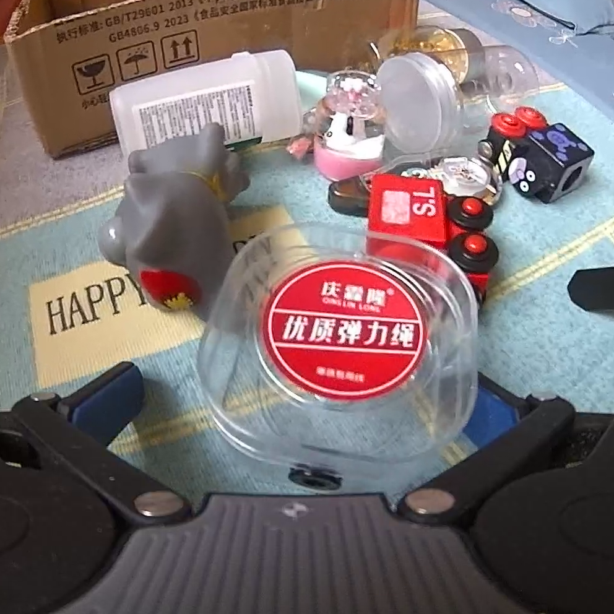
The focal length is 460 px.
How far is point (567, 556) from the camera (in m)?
0.041
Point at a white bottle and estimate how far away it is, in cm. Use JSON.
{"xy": [246, 92], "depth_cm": 19.0}
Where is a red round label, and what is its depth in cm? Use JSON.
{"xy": [342, 327], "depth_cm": 11.9}
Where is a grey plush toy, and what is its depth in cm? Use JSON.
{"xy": [167, 232], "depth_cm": 13.3}
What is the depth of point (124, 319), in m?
0.167
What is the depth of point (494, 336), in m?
0.164
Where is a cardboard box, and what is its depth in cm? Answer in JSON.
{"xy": [101, 23], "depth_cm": 19.0}
